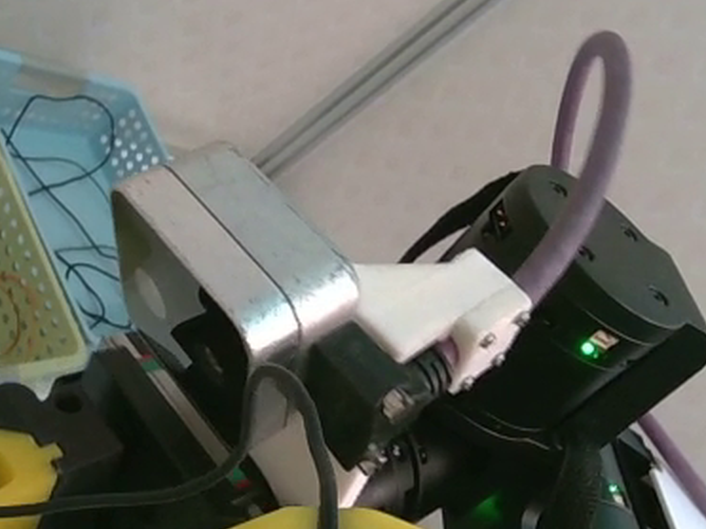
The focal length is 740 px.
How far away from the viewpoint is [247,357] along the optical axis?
0.120 metres

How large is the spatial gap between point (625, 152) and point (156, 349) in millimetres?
796

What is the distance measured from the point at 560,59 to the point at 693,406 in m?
0.429

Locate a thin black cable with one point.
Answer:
[329,516]

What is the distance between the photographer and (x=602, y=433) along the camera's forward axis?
0.713 ft

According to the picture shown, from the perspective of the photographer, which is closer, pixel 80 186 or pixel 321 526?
pixel 321 526

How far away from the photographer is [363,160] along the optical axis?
104.2 cm

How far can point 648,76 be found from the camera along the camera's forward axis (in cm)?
85.9

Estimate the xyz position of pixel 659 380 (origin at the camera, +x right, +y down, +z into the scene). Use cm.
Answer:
(8.4, 3.2, 20.5)

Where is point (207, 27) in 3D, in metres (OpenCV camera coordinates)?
(-0.160, -0.259, 0.826)

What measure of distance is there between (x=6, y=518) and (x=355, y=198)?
0.921 meters

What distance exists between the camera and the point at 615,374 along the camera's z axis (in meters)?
0.196

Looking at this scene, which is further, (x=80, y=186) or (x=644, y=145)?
(x=644, y=145)

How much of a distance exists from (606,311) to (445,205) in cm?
79.9

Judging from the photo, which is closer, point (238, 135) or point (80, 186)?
point (80, 186)

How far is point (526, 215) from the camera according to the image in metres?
0.191

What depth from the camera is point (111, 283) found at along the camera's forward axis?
28.44 inches

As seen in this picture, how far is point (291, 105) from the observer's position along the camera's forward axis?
3.375ft
